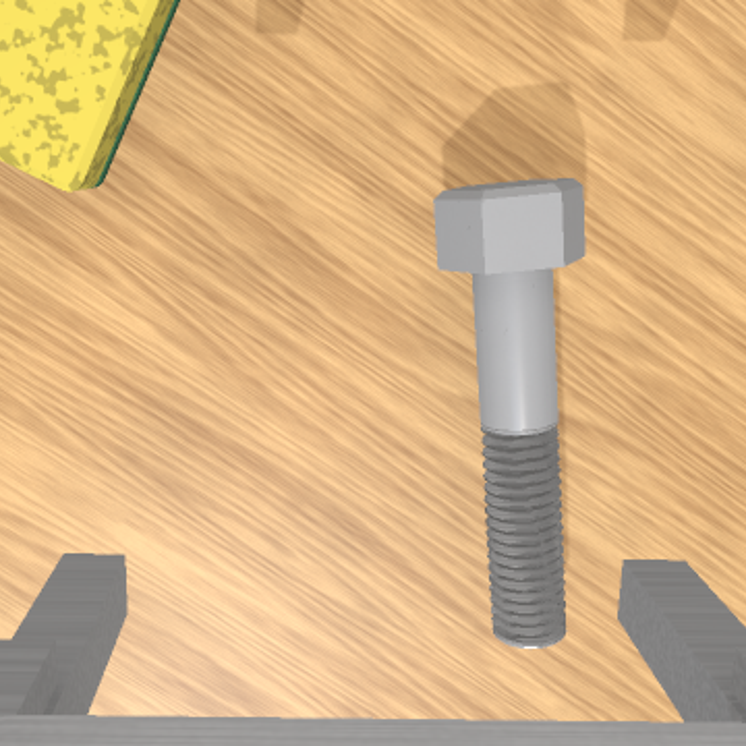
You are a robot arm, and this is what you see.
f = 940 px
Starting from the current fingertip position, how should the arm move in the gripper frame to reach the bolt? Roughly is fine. Estimate: 40 mm right, 8 mm up and 91 mm forward.
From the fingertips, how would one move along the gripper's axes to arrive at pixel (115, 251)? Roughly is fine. Roughly 61 mm left, 38 mm up and 117 mm forward.
